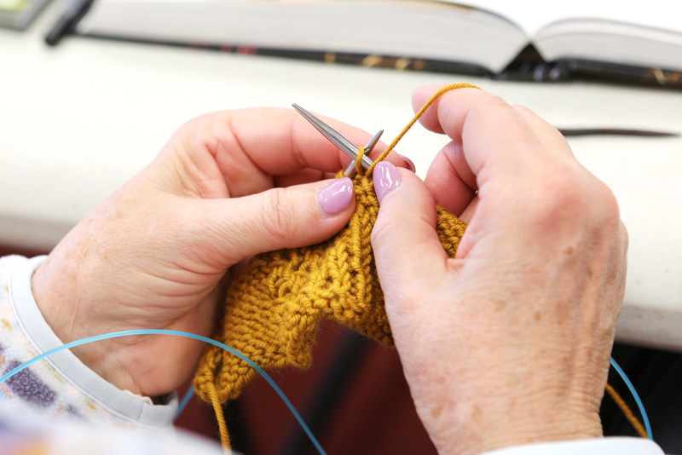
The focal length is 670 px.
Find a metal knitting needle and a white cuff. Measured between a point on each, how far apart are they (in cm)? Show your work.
Metal knitting needle: pixel (340, 139), depth ≈ 25.4 cm
White cuff: pixel (74, 365), depth ≈ 25.8 cm
Difference in the image plane ≈ 13.5 cm
Depth difference = 25.8 − 25.4 = 0.4 cm
Total distance = √(difference in the image plane² + depth difference²) = √(13.5² + 0.4²) = 13.5 cm
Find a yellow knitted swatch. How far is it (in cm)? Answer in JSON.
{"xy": [310, 298], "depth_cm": 23.6}
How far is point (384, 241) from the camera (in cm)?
22.4
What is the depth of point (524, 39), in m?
0.344
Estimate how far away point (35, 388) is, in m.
0.254
